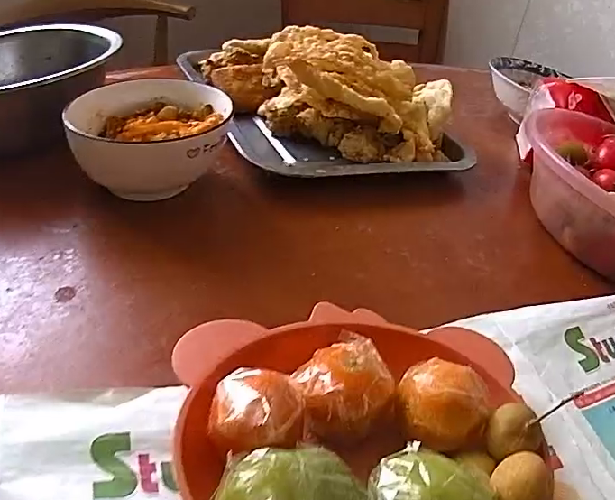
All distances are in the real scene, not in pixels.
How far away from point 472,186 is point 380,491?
332mm

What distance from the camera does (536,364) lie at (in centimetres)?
29.2

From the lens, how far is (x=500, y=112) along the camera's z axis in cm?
64.1

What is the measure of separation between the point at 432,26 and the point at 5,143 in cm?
105.1

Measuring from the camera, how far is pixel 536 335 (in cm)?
30.9

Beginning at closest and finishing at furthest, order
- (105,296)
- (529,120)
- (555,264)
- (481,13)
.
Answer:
(105,296) → (555,264) → (529,120) → (481,13)

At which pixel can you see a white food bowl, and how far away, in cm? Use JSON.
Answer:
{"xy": [150, 148], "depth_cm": 31.8}

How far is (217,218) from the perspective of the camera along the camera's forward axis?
363mm

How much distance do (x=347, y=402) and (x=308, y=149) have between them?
283mm

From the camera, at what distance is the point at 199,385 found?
0.708 feet

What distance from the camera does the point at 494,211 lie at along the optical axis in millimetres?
432

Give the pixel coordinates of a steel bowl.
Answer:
(13,77)

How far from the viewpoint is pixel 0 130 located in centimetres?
36.7

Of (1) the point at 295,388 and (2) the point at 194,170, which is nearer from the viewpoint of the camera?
(1) the point at 295,388

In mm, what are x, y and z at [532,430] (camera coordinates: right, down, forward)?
(94, 71, 208)

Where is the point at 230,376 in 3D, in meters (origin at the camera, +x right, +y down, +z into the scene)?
(-0.030, 0.049, 0.211)

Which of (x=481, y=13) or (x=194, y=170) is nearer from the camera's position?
(x=194, y=170)

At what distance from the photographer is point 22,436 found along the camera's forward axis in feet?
0.673

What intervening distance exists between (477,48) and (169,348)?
1.126 m
